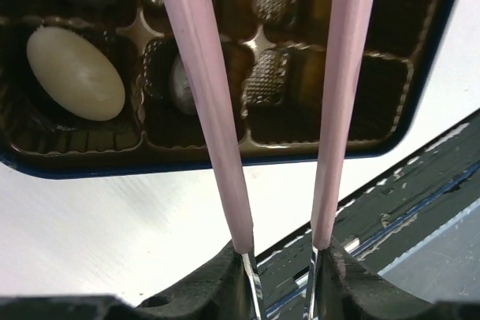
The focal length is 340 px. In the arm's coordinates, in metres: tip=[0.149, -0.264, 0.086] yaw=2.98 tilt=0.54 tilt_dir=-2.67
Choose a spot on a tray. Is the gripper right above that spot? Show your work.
Tray: at (53, 145)
Going straight down, the gripper lands at: (227, 157)
Offset right in the picture ≈ -0.075 m
Offset up in the picture ≈ 0.045 m
Picture right, in the arm's axes = (cos(yaw), sin(yaw)) = (cos(2.98), sin(2.98)) = (-0.987, 0.161)
Picture up, in the arm's axes = (-sin(yaw), cos(yaw)) = (-0.161, -0.987)
Move = offset right × picture right + offset up × picture up = -0.075 × (-0.987, 0.161) + 0.045 × (-0.161, -0.987) = (0.067, -0.056) m
Goal = tip + move = (0.149, -0.264) + (0.067, -0.056) = (0.216, -0.320) m
Length of the move = √(0.067² + (-0.056)²) = 0.087 m
Lined up (within 0.02 m)? 0.087 ≥ 0.02, so no
